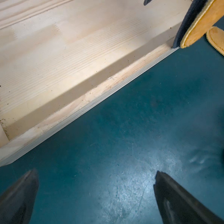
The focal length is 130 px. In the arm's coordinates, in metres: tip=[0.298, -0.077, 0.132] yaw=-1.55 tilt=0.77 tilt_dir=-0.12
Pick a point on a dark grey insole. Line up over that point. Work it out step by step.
Dark grey insole: at (187, 23)
Going straight down, the gripper lands at: (87, 161)
Gap right in the picture ≈ 0.136 m
Gap up in the picture ≈ 0.181 m
Picture right, in the arm's axes = (cos(yaw), sin(yaw)) = (cos(-1.55), sin(-1.55)) = (0.021, -1.000)
Picture up, in the arm's axes = (-sin(yaw), cos(yaw)) = (1.000, 0.021)
Move = gap right × picture right + gap up × picture up = 0.136 × (0.021, -1.000) + 0.181 × (1.000, 0.021) = (0.184, -0.132) m
Target = tip + move = (0.298, -0.077) + (0.184, -0.132) = (0.482, -0.209) m
Distance to move = √(0.184² + (-0.132)²) = 0.226 m
Lined up before moving (within 0.02 m)? 0.226 ≥ 0.02, so no
